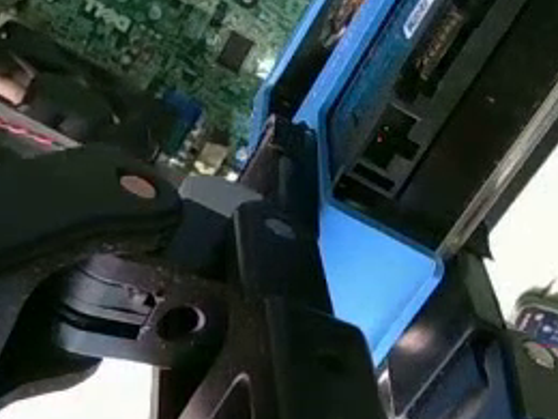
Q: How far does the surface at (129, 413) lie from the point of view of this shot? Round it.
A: Roughly 0.60 metres.
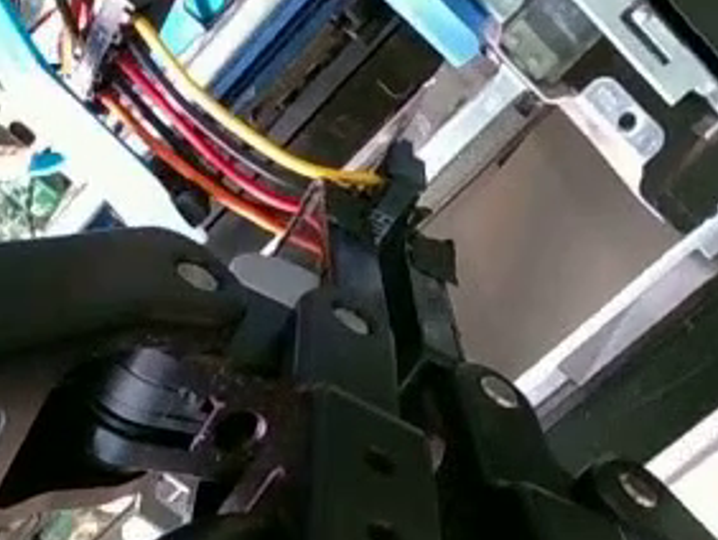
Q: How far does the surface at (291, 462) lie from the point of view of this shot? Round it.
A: Roughly 0.09 metres.
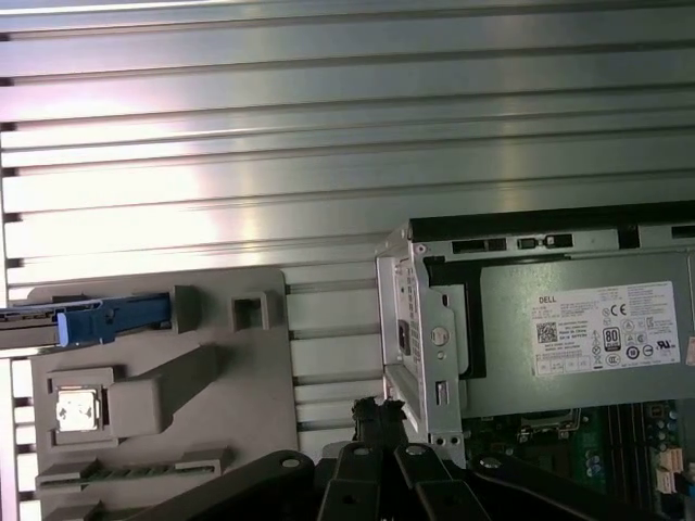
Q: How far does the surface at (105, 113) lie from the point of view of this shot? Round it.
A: Roughly 0.37 metres.
